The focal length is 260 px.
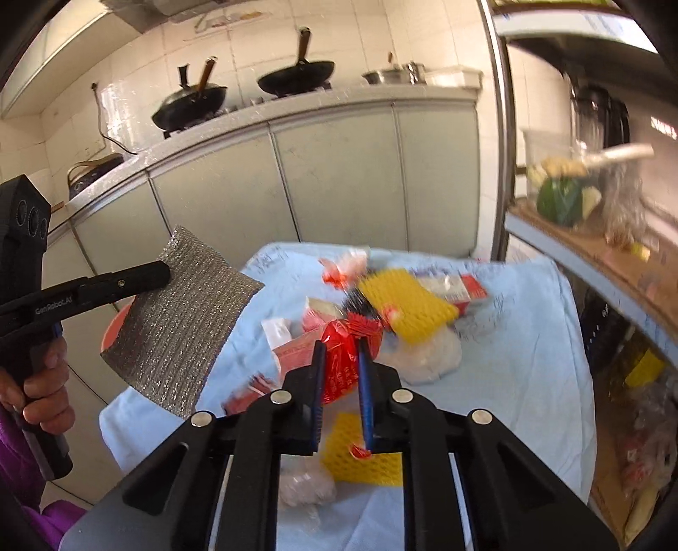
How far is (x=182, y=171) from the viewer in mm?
611

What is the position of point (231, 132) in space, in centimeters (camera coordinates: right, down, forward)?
(-30.4, -41.2, 60.4)

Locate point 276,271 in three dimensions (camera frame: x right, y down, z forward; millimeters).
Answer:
(-103, -14, 417)

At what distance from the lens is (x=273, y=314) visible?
344 mm

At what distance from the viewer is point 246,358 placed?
0.946 ft

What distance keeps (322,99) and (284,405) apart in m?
0.776

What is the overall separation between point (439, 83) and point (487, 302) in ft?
3.114

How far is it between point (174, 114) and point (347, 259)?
87.5 centimetres

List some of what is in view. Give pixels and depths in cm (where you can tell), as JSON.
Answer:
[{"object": "white plastic bag", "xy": [428, 352], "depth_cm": 20.0}, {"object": "red plastic wrapper", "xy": [339, 365], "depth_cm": 12.4}, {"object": "yellow foam net", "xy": [360, 462]}]

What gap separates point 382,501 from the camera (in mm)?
143

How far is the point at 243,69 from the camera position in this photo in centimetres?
87.9

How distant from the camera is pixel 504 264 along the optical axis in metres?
0.303

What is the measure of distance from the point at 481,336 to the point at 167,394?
295mm

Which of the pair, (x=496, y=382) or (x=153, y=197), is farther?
(x=153, y=197)

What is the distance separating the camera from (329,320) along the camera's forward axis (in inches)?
11.23

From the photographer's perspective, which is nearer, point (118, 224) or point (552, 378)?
point (552, 378)

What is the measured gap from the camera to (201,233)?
0.725 m

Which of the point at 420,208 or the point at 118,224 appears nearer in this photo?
the point at 118,224
